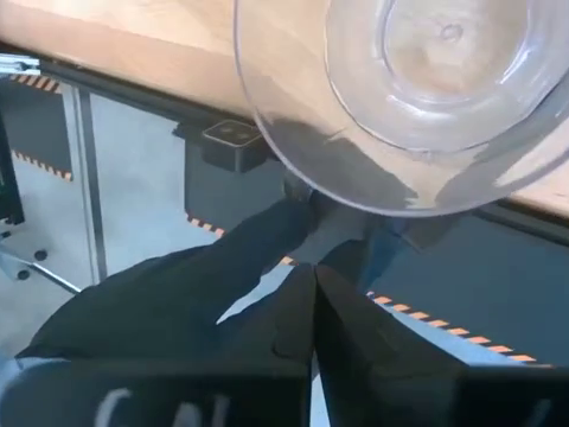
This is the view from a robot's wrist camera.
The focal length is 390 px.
At what distance from the camera does the spot at <26, 293> appear?
2496 mm.
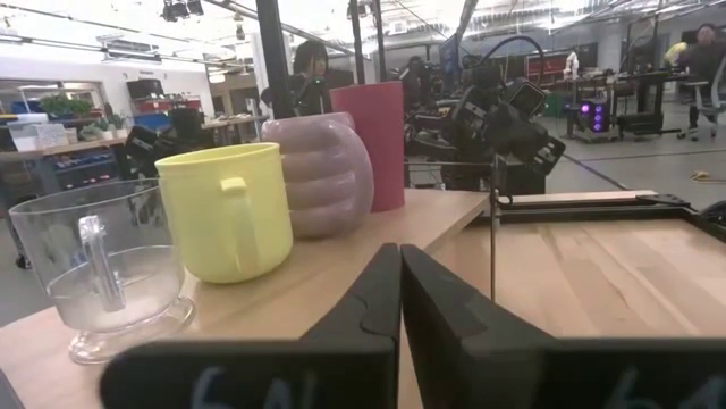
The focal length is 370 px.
At what distance from the camera does the spot at <649, 111> appear?
3768 mm.
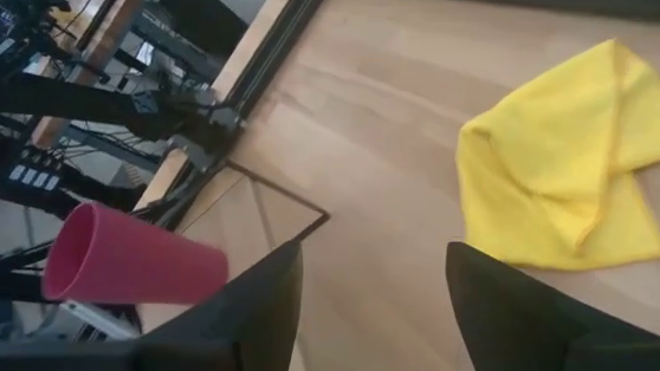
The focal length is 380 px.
At what distance from the camera does the spot at <618, 286> appear?
308 mm.
